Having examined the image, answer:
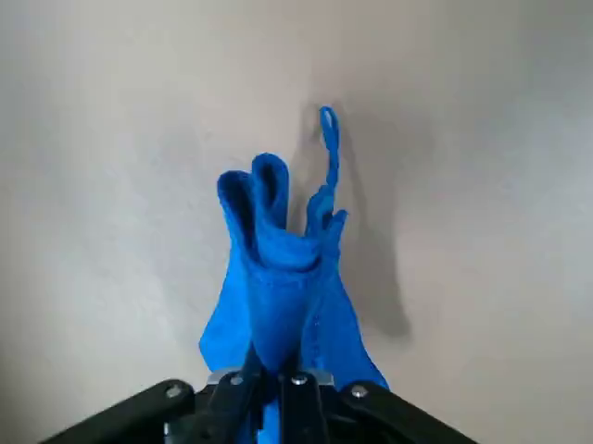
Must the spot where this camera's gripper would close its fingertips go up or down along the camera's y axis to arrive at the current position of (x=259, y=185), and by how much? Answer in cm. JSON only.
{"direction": "up", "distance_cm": 7.0}

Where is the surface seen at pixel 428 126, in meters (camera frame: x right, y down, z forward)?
(0.078, -0.058, 0.213)

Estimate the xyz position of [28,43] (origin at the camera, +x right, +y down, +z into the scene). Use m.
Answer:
(-0.162, -0.109, 0.215)

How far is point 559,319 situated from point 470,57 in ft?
0.60

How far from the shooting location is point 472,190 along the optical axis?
0.727 feet

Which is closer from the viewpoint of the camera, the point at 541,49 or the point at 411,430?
the point at 411,430

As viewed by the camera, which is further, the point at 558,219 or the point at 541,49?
the point at 558,219

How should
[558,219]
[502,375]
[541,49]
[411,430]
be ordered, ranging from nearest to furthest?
[411,430]
[541,49]
[558,219]
[502,375]

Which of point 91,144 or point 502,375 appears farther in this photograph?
point 502,375

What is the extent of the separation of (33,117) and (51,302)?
0.13 metres

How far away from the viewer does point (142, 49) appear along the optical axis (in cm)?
21.2

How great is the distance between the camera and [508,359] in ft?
0.82

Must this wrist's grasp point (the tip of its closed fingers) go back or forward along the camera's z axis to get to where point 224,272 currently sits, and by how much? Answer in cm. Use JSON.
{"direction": "forward", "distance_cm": 8.7}

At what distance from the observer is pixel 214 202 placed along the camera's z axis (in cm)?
23.1

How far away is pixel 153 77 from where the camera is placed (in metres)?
0.21

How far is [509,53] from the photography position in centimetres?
20.0

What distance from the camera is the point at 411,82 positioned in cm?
20.7

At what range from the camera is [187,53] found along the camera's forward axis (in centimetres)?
21.1

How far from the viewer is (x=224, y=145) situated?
0.732ft

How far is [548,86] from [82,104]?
0.914ft

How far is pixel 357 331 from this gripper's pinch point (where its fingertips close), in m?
0.05

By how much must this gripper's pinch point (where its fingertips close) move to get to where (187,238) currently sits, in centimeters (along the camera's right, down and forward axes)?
(-6.5, -4.5, 8.3)

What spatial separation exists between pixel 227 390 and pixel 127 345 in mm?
197

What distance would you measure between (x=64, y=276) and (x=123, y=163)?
0.309 feet

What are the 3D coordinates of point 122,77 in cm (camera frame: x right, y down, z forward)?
(-10.6, -8.9, 21.6)

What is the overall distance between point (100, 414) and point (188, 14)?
0.672 ft

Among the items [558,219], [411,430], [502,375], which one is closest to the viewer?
[411,430]
